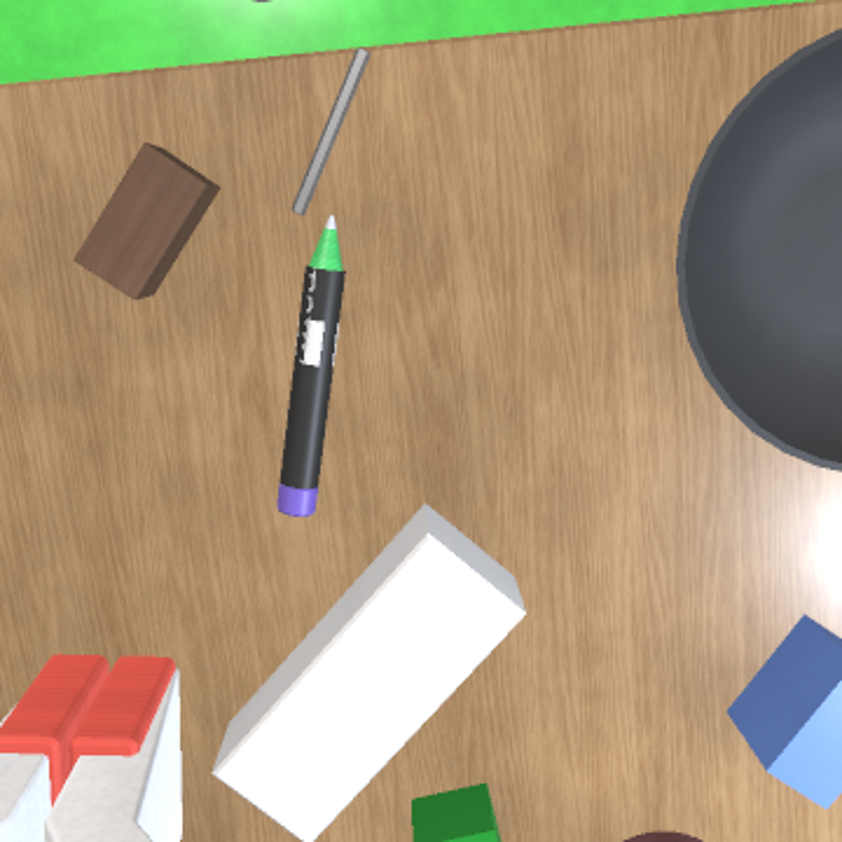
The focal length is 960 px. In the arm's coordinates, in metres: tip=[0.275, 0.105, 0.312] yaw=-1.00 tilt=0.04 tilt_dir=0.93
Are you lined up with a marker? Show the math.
Marker: at (312, 377)
Going straight down, the gripper lands at: (318, 377)
Offset right in the image: about -0.001 m
Offset up in the image: about 0.000 m
Image right, in the arm's axes = (cos(yaw), sin(yaw)) = (cos(-1.00), sin(-1.00)) = (0.540, -0.841)
Image up, in the arm's axes = (-sin(yaw), cos(yaw)) = (0.841, 0.540)
Move = offset right * image right + offset up * image up = -0.001 * (0.540, -0.841) + 0.000 * (0.841, 0.540) = (-0.001, 0.001) m
Goal = tip + move = (0.275, 0.105) + (-0.001, 0.001) = (0.274, 0.106) m
Distance to move = sqrt((-0.001)^2 + 0.001^2) = 0.001 m
Lined up (within 0.02 m)? 0.001 < 0.02, so yes
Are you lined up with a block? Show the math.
Block: at (146, 223)
Going straight down, the gripper lands at: (318, 377)
Offset right in the image: about -0.061 m
Offset up in the image: about 0.056 m
Image right, in the arm's axes = (cos(yaw), sin(yaw)) = (cos(-1.00), sin(-1.00)) = (0.540, -0.841)
Image up, in the arm's axes = (-sin(yaw), cos(yaw)) = (0.841, 0.540)
Move = offset right * image right + offset up * image up = -0.061 * (0.540, -0.841) + 0.056 * (0.841, 0.540) = (0.014, 0.082) m
Goal = tip + move = (0.275, 0.105) + (0.014, 0.082) = (0.289, 0.187) m
Distance to move = sqrt(0.014^2 + 0.082^2) = 0.083 m
Lined up (within 0.02 m)? 0.083 >= 0.02, so no
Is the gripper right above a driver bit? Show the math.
Driver bit: at (330, 132)
Going straight down, the gripper lands at: (318, 377)
Offset right in the image: about 0.003 m
Offset up in the image: about 0.090 m
Image right, in the arm's axes = (cos(yaw), sin(yaw)) = (cos(-1.00), sin(-1.00)) = (0.540, -0.841)
Image up, in the arm's axes = (-sin(yaw), cos(yaw)) = (0.841, 0.540)
Move = offset right * image right + offset up * image up = 0.003 * (0.540, -0.841) + 0.090 * (0.841, 0.540) = (0.077, 0.046) m
Goal = tip + move = (0.275, 0.105) + (0.077, 0.046) = (0.352, 0.151) m
Distance to move = sqrt(0.077^2 + 0.046^2) = 0.090 m
Lined up (within 0.02 m)? 0.090 >= 0.02, so no
